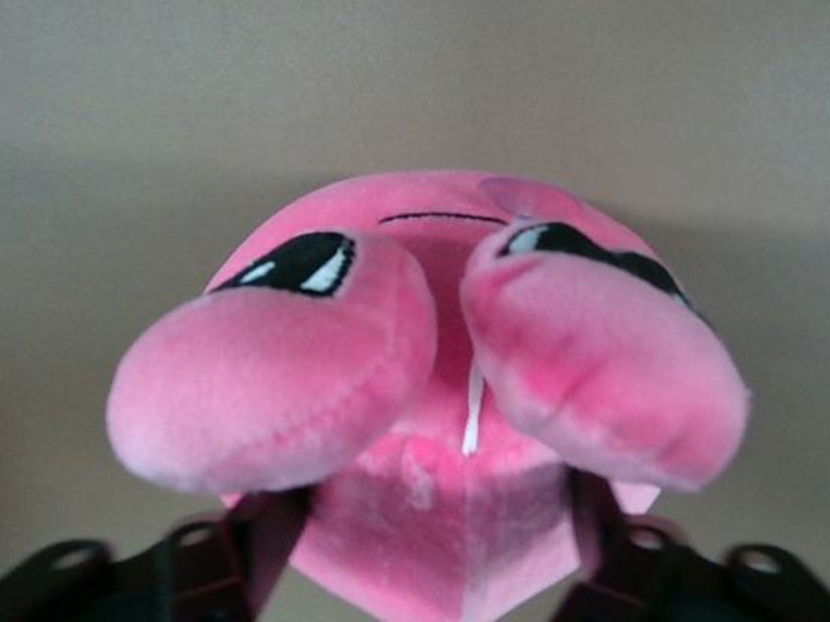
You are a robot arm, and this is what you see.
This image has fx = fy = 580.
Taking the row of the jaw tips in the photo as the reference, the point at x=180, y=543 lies below it.
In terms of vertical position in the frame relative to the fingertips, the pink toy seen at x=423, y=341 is further up.
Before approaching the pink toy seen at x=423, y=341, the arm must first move 0.0cm left and 5.3cm up.
